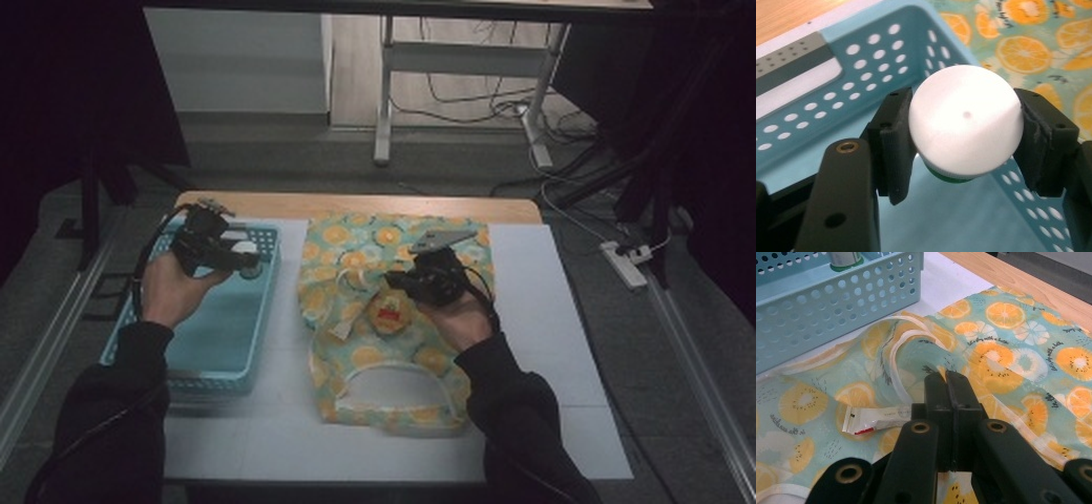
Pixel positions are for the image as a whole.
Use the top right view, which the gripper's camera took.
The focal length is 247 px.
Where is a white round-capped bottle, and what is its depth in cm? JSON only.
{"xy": [965, 128], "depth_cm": 8.0}
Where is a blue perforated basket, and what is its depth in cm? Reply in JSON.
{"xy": [875, 58], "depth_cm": 17.2}
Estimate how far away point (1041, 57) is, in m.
0.236
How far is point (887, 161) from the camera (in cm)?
7.8
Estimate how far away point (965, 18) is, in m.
0.244
